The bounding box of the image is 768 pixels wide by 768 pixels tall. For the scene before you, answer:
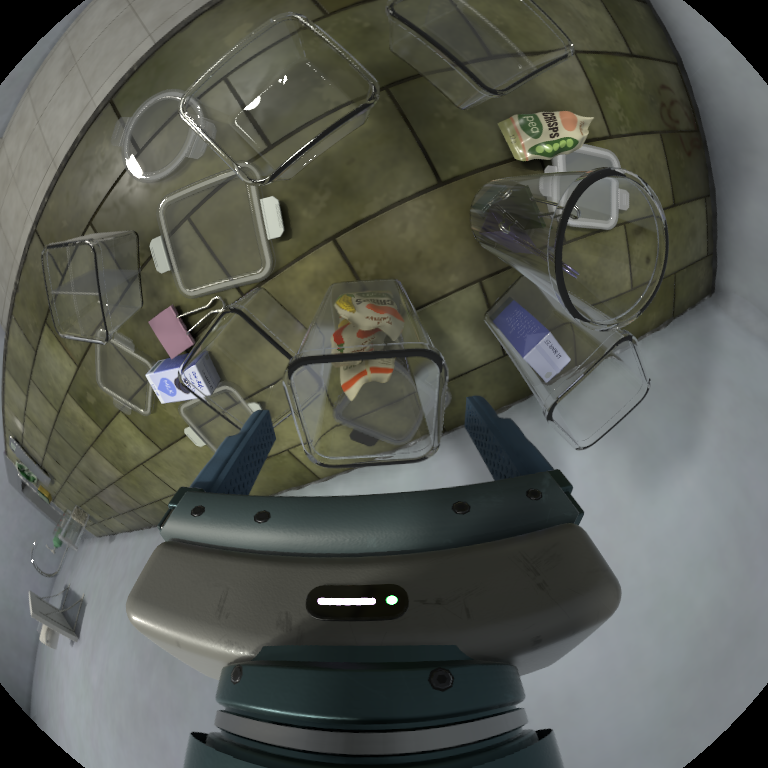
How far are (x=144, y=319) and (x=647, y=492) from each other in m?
0.577

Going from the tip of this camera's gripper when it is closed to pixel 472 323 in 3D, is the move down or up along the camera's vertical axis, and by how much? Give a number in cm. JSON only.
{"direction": "up", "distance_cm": 8.4}

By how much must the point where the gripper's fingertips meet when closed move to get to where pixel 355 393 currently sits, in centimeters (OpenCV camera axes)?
(-1.2, -1.3, 5.5)

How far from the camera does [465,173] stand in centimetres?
20.5

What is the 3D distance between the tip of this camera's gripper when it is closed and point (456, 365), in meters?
0.192

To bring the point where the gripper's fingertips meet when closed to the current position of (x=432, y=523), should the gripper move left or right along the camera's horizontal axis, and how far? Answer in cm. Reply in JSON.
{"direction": "right", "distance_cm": 2.0}

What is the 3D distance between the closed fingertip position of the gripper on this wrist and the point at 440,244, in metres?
0.180

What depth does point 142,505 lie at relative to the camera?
0.516 meters

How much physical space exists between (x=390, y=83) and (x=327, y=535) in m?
0.301

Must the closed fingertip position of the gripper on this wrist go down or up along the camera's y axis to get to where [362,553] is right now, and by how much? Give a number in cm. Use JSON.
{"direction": "down", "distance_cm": 1.7}

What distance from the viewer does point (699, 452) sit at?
17.4 cm

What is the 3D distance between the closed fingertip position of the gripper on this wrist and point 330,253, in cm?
16.6

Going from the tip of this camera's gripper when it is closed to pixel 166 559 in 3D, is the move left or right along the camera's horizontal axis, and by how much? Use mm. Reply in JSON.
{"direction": "left", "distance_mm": 43}

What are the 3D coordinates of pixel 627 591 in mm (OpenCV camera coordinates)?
(209, 178, 143)

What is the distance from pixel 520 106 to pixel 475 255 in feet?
0.537

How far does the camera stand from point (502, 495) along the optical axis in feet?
0.225

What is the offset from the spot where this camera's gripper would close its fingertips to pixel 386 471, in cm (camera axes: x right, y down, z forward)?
(1.2, 10.1, 23.0)

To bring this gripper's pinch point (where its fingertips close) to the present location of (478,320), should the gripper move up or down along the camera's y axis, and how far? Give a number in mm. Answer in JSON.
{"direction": "up", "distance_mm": 87}

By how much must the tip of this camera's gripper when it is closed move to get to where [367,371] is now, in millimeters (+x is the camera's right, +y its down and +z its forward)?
(-4, -29, 64)

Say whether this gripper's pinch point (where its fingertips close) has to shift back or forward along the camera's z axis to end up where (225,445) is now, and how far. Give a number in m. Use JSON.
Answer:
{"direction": "back", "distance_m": 0.042}
